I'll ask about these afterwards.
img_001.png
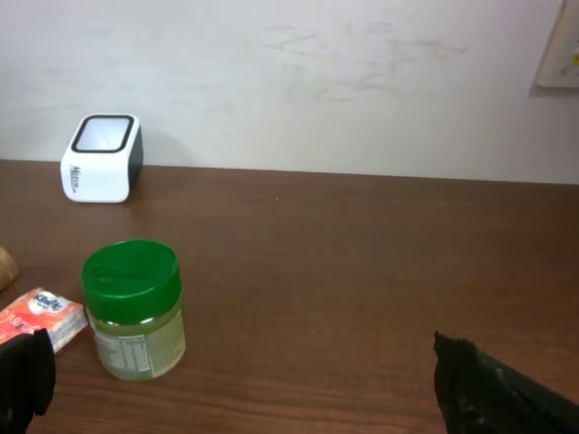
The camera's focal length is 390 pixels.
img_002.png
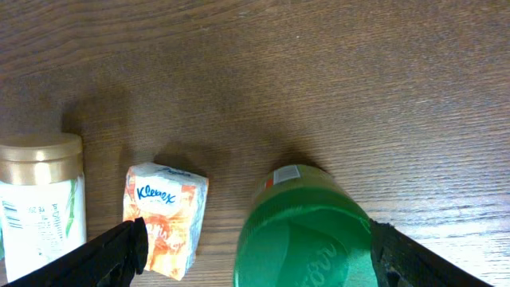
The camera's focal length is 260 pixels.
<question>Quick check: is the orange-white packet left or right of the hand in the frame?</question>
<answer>Left.</answer>
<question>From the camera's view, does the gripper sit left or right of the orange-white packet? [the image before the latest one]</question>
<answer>Right.</answer>
